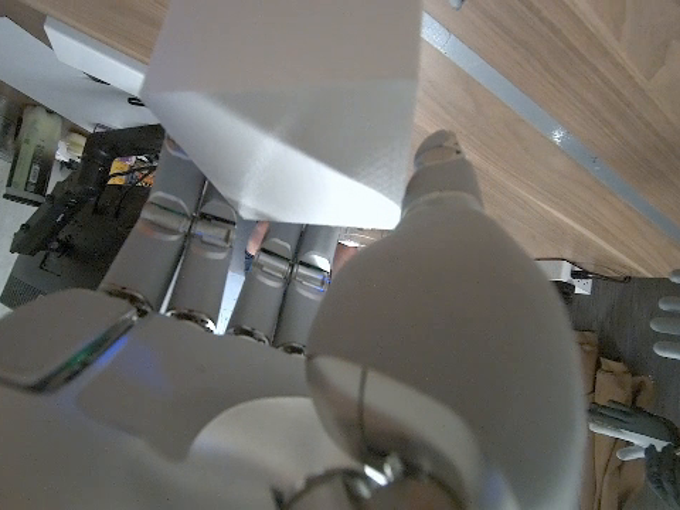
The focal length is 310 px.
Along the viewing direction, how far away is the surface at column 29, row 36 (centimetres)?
I'd estimate 44.5 centimetres.
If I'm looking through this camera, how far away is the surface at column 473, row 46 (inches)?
It's roughly 11.4 inches from the lens.
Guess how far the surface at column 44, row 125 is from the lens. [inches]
Depth: 27.3 inches.
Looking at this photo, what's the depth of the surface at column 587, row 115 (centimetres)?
The surface at column 587, row 115 sits about 34.6 centimetres away.
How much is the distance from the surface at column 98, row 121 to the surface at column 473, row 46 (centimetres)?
About 79.9 centimetres, straight-line.
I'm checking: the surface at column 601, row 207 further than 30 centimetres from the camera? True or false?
True.
